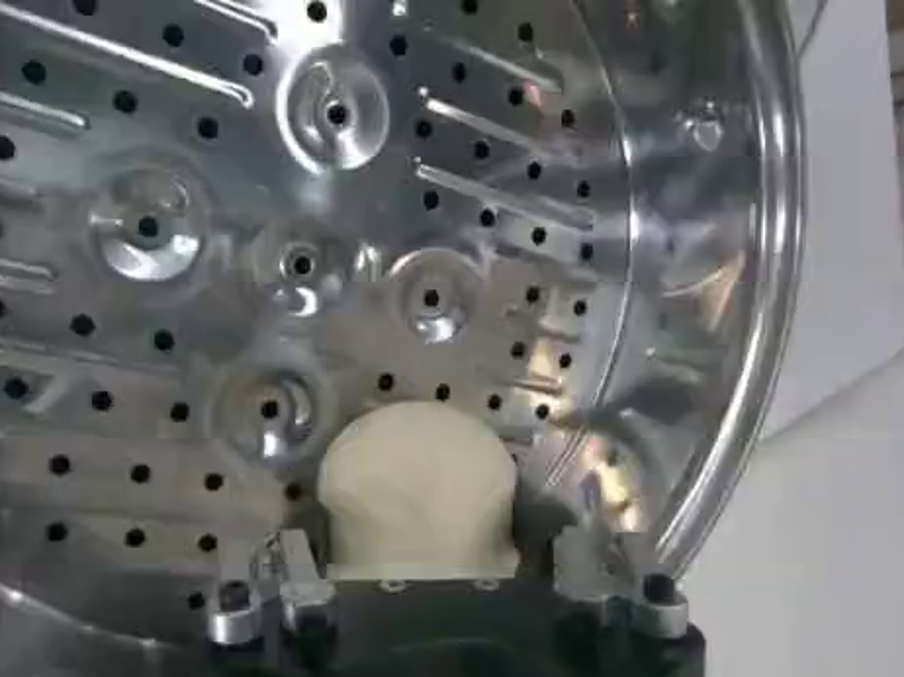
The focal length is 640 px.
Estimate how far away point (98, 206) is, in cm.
19.2
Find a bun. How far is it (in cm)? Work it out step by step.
Location: (415, 486)
Edge pixels: (317, 491), (513, 491)
Span in pixels = 513 − 317 = 196 px
Real span ≈ 6.2 cm
Depth = focal length × real span ÷ span in pixels = 640 × 6.2 ÷ 196 = 20.2 cm
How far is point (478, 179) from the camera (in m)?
0.238
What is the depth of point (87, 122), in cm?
18.7
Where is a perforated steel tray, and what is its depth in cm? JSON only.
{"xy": [135, 255], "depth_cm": 19.9}
